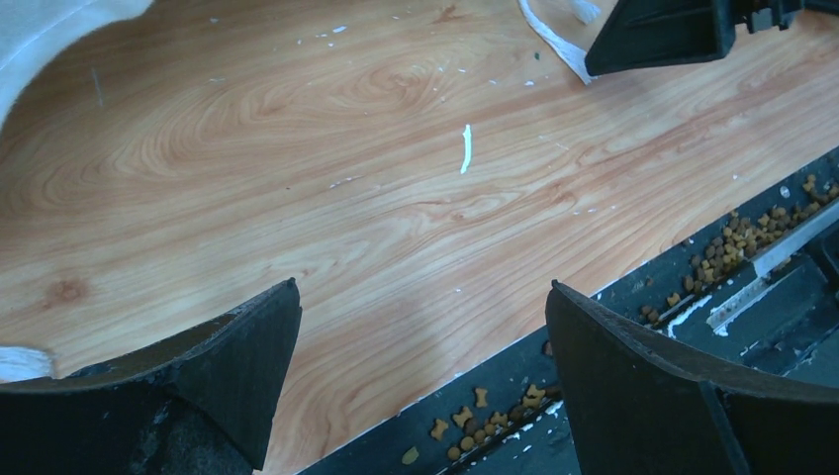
| tool tip to the black rail at column 730, row 288 | 23.1 centimeters |
